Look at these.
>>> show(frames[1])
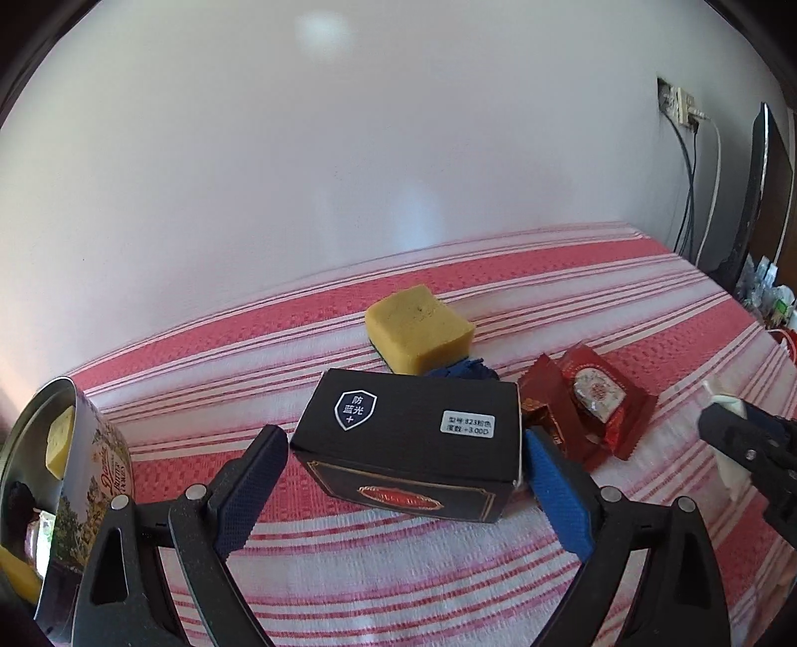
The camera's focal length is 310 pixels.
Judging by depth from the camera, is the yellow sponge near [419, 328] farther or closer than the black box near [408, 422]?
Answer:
Farther.
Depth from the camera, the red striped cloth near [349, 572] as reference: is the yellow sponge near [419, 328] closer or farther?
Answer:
Farther.
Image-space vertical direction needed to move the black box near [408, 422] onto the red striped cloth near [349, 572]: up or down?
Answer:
Down.
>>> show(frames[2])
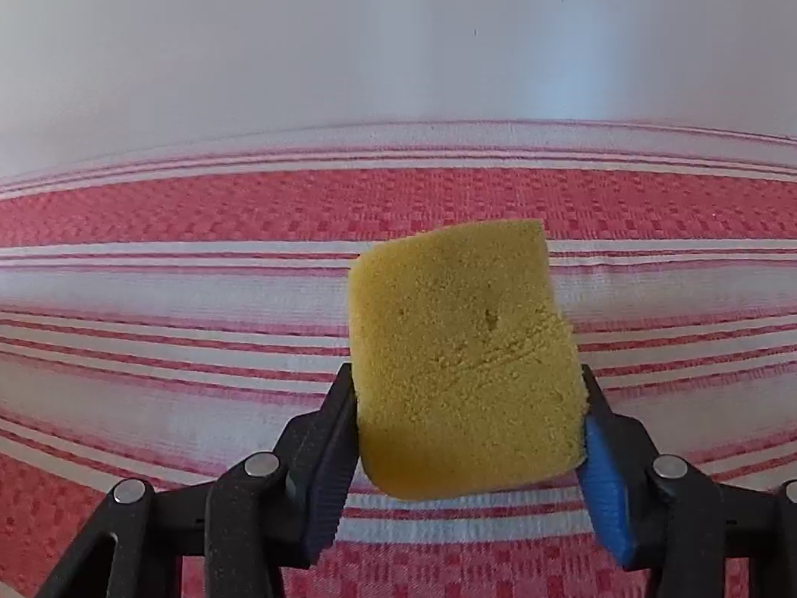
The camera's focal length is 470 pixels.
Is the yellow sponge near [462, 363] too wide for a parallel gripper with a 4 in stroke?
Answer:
No.
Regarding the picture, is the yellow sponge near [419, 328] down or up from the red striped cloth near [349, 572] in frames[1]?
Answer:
Up.
